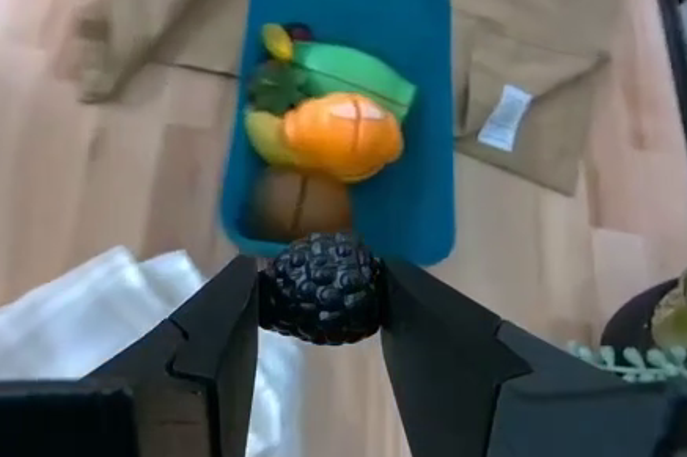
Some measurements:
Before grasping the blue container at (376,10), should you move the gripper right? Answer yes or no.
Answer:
Yes.
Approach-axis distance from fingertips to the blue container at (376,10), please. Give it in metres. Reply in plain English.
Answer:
Along the tool axis, the blue container at (376,10) sits beyond the tool tip by 0.265 metres.
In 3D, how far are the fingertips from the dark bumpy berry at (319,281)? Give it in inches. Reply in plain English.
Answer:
The gap between the jaw tips and the dark bumpy berry at (319,281) is about 0.4 inches.
